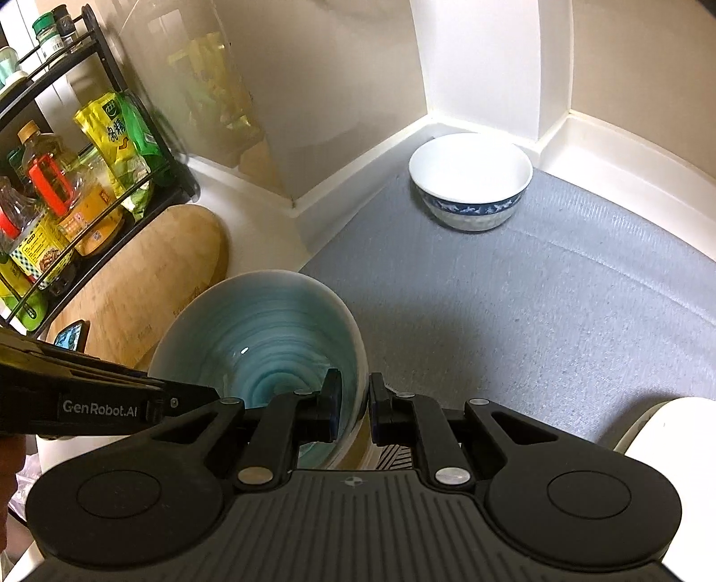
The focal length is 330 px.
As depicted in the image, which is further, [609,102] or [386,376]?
[609,102]

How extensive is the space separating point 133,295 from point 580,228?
51.6 cm

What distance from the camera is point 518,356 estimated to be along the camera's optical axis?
0.228 meters

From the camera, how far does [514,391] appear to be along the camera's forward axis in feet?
0.699

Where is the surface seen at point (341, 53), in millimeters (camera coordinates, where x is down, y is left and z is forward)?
(-230, 12, 249)

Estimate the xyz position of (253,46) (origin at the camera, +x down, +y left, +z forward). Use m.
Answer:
(-0.196, 0.078, 0.196)

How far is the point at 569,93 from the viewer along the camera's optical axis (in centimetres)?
32.0

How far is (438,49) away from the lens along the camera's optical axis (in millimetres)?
290

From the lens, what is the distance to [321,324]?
6.39 inches

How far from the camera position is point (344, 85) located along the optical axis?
0.273 m

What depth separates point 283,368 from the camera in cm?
18.1

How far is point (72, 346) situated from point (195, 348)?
1.029 feet

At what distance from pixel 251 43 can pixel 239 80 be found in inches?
1.28

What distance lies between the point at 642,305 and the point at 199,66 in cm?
46.0

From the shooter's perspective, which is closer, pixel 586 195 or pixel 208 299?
pixel 208 299

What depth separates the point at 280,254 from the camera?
35.1 centimetres

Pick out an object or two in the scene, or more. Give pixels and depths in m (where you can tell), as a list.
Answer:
- black wire rack (165, 195)
- grey mat (514, 314): 0.249 m
- blue patterned band (474, 207)
